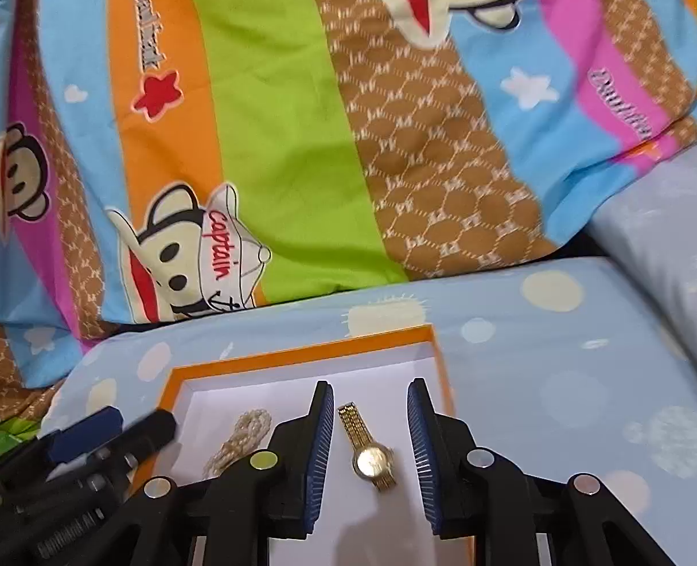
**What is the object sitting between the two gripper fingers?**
It is a gold-toned wristwatch with a metal band.

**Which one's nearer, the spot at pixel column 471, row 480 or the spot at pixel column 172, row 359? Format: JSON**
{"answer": "spot at pixel column 471, row 480"}

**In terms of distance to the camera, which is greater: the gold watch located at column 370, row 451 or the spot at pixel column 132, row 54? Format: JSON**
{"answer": "spot at pixel column 132, row 54"}

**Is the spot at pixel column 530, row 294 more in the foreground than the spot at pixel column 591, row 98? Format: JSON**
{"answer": true}

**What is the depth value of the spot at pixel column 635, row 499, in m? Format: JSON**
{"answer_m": 0.114}

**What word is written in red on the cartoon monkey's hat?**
Captain

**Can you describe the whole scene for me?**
A black two-fingered gripper hovers over a shallow white box with an orange rim, which holds a wristwatch and a bundle of pale beaded strands. The box rests on light blue fabric with pale dots. Behind it is a colorful striped cloth with cartoon monkey faces.

